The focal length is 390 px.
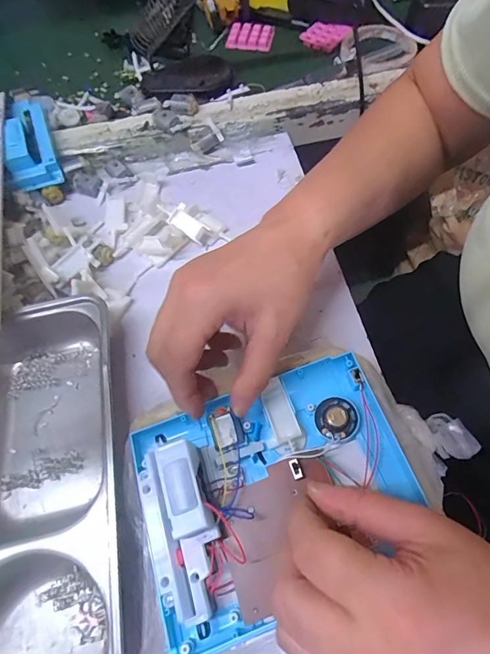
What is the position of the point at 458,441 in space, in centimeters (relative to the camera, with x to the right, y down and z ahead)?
(13.8, 7.4, 23.9)

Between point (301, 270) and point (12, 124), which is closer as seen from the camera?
point (301, 270)

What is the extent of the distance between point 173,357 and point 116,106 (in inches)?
15.82

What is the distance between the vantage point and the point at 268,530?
23.2 cm

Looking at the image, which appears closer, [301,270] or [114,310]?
[301,270]

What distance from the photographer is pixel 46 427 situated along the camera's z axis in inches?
12.51

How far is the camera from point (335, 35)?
51.4 cm

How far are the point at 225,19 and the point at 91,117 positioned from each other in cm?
23.7

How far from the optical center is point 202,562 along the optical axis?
0.22 m

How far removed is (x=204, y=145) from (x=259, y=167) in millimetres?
64

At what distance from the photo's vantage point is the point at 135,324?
355 millimetres

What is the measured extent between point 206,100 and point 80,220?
0.20 m

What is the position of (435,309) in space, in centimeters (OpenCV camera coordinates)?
(21.3, -1.9, 41.6)

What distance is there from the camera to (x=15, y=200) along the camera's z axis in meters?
0.40

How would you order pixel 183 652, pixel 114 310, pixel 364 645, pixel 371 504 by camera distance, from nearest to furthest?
pixel 364 645, pixel 371 504, pixel 183 652, pixel 114 310

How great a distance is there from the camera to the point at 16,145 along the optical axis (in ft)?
1.31

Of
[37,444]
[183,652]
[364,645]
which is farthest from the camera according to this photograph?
[37,444]

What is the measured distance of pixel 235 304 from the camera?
218 mm

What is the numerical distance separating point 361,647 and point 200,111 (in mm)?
481

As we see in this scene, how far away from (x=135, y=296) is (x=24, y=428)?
5.36 inches

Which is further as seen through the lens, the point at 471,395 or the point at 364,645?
the point at 471,395

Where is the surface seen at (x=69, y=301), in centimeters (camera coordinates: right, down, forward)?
(-13.6, -2.0, 32.2)

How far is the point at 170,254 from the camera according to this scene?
0.38 meters
